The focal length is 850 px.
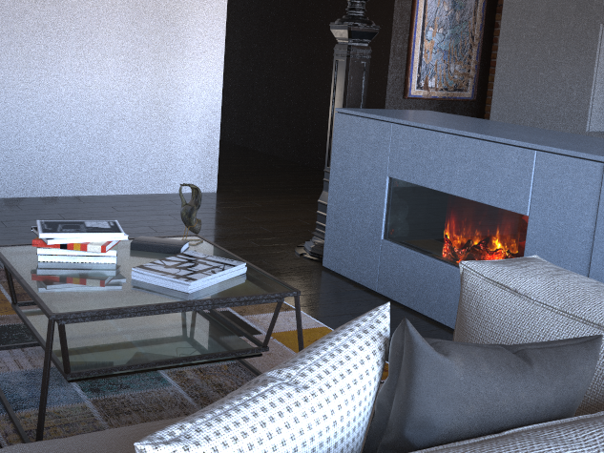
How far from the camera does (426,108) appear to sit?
286 inches

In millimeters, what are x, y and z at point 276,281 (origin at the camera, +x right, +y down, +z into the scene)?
(-81, 173, 2651)

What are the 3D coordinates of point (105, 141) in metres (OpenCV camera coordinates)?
(-1.37, -0.59, 5.87)

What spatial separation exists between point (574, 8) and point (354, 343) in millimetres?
5220

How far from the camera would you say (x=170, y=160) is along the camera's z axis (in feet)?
20.2

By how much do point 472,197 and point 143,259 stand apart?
1.40 m

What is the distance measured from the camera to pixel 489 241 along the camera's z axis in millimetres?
3395

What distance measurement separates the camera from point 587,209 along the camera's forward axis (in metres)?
2.96

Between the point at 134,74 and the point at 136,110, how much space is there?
25cm

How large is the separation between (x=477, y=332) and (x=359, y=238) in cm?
219

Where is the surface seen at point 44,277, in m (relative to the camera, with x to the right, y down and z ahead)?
(-0.76, 0.15, 2.50)

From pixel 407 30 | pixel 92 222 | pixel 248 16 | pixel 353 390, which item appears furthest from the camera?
pixel 248 16

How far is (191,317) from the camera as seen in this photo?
2.91m

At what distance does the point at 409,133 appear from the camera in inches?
148

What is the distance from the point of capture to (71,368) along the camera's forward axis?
2.39 m

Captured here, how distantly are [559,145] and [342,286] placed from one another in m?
1.37

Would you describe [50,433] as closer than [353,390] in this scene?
No

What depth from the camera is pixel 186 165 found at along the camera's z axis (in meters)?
6.23

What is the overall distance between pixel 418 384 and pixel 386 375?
1.91 m

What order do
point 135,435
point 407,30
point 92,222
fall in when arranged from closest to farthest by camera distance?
1. point 135,435
2. point 92,222
3. point 407,30

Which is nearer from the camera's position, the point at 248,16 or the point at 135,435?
the point at 135,435

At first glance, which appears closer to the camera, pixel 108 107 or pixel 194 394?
pixel 194 394

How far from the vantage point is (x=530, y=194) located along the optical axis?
3173 millimetres
